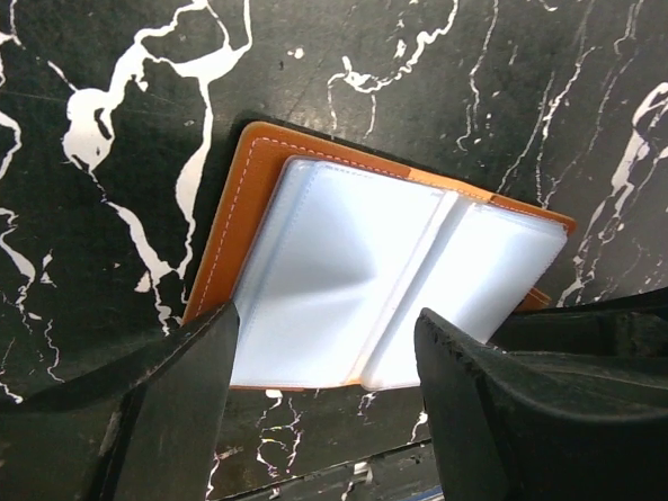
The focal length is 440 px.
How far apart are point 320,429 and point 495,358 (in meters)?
0.144

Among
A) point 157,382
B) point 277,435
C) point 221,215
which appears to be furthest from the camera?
point 277,435

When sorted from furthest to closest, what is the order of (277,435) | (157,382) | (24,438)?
(277,435), (157,382), (24,438)

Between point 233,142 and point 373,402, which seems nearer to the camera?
point 233,142

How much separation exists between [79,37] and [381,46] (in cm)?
7.8

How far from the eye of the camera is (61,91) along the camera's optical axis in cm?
10.3

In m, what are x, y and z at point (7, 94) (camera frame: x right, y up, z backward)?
(-0.074, 0.035, -0.099)

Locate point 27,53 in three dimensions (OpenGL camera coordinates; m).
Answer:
(-0.068, 0.044, -0.097)

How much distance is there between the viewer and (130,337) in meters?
0.146

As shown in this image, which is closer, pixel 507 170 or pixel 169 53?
pixel 169 53

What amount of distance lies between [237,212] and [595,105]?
0.148 metres

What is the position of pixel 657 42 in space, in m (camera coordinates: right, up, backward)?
(0.125, 0.080, -0.172)

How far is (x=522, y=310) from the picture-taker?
8.51 inches

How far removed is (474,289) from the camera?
18.9 centimetres

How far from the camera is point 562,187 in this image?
19.5 centimetres

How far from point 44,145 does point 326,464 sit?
8.12 inches

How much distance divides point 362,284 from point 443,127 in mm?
62

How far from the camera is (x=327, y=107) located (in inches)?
5.18

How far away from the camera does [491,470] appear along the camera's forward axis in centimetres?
7.7

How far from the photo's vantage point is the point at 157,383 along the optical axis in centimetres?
8.1

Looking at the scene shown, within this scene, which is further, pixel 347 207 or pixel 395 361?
pixel 395 361

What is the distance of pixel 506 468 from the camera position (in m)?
0.071

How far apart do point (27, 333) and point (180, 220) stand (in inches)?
2.29
